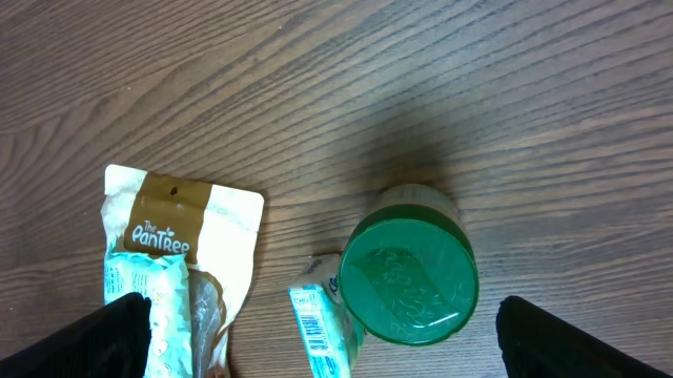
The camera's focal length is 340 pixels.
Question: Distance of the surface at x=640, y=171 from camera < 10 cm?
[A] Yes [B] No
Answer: B

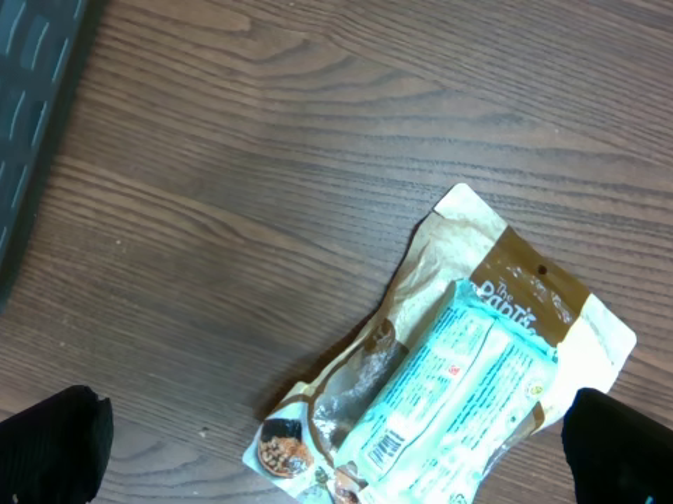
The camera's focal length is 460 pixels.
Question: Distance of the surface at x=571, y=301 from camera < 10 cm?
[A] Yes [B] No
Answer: B

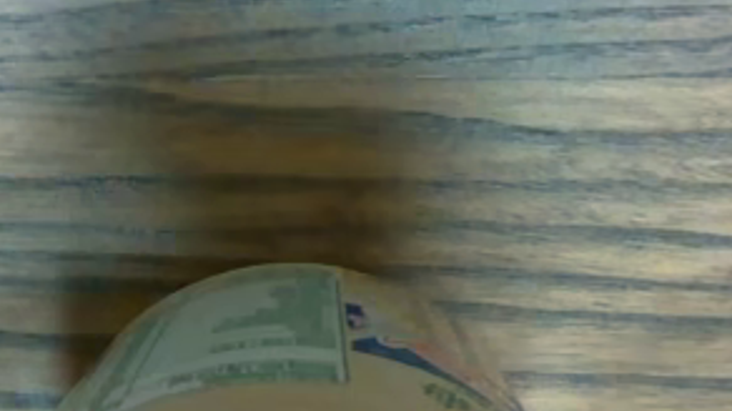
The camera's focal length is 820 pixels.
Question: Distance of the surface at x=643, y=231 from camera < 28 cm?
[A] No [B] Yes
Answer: B

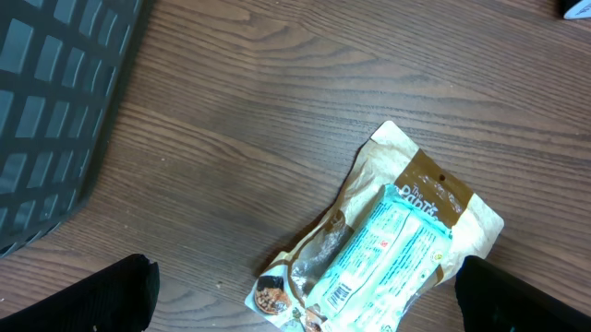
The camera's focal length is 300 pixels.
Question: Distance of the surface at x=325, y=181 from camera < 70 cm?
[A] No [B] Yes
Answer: B

